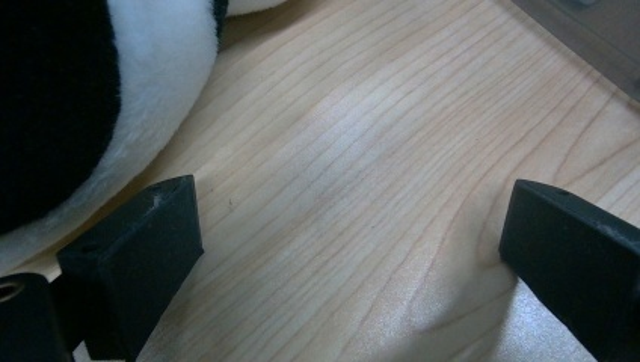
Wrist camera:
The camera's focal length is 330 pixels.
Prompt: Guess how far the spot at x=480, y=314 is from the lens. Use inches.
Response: about 3.5 in

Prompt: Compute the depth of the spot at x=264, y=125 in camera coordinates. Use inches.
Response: about 4.5 in

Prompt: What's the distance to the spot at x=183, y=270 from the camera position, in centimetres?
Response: about 8.0 cm

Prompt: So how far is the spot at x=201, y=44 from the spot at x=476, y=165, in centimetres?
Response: about 9.1 cm

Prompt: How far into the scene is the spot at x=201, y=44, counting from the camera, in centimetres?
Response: about 7.4 cm

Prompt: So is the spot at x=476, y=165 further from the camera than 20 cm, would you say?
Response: no

